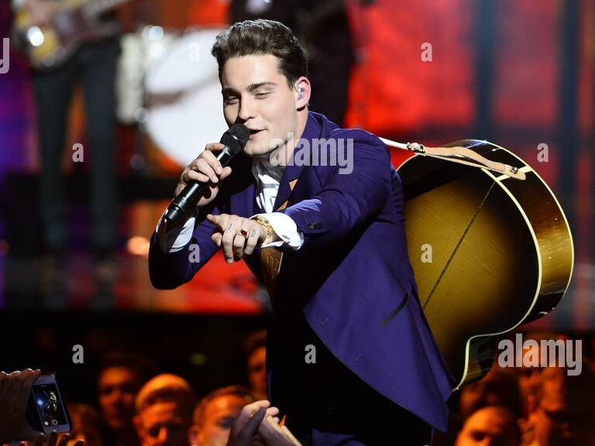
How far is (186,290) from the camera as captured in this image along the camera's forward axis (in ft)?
34.3

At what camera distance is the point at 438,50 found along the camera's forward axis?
18227 mm

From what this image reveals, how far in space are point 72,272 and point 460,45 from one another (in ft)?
24.4

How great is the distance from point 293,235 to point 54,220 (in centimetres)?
741

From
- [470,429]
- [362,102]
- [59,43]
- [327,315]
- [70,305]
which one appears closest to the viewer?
[327,315]

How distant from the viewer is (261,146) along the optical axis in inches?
180

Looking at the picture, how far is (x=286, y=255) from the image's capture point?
471cm

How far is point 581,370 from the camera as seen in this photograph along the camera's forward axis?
24.5 feet

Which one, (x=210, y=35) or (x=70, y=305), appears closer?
(x=70, y=305)

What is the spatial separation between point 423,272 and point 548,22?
13.6 m

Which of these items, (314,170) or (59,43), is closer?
(314,170)

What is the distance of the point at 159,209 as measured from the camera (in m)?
15.7

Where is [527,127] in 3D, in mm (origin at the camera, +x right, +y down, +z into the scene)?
(1821, -758, 18606)

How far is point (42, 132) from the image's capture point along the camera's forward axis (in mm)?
11463

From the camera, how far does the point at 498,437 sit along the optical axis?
690cm

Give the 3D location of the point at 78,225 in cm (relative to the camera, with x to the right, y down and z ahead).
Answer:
(-147, 2, 1576)

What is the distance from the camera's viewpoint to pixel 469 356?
5.01m

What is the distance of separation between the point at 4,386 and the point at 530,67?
14.1 metres

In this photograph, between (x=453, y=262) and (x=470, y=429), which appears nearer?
(x=453, y=262)

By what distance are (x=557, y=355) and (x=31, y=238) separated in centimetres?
495

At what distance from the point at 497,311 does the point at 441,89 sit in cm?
1334

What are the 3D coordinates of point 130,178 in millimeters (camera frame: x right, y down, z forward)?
(-947, -253, 13324)

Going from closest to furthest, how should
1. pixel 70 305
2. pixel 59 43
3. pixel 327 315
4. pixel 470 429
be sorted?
pixel 327 315 < pixel 470 429 < pixel 70 305 < pixel 59 43
